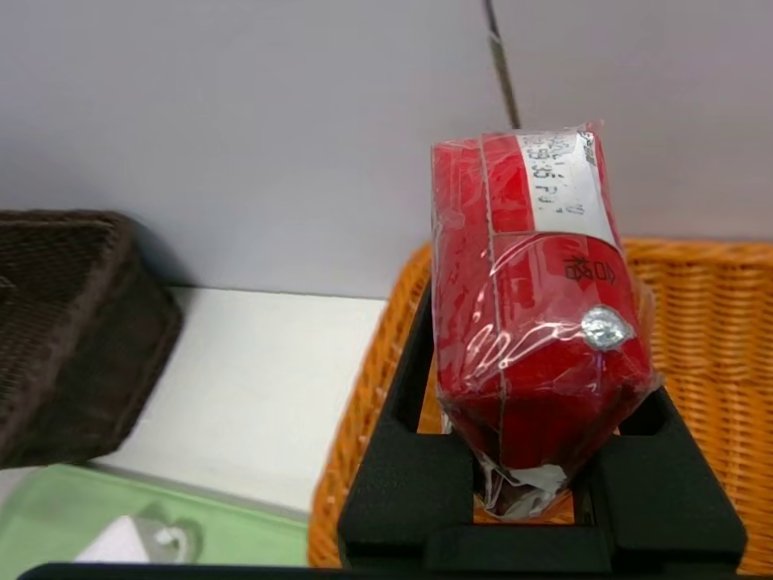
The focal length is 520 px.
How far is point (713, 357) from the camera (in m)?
0.301
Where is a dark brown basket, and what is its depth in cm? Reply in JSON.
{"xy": [64, 367], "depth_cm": 32.4}
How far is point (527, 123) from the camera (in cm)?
23.5
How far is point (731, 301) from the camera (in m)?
0.273
